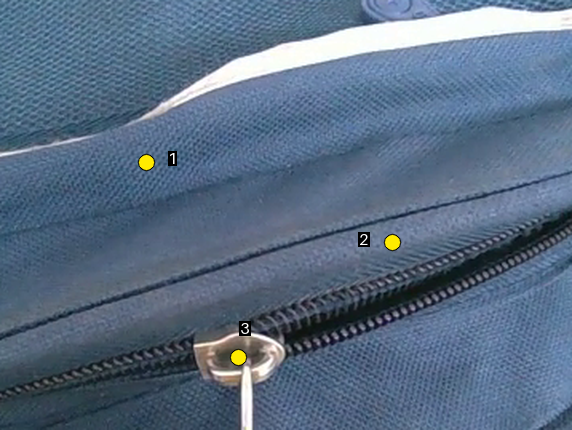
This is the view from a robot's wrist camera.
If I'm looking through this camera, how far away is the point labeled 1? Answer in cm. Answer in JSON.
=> {"answer_cm": 12.2}
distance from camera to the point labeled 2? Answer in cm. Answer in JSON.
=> {"answer_cm": 11.7}
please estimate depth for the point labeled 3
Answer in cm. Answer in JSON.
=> {"answer_cm": 10.5}
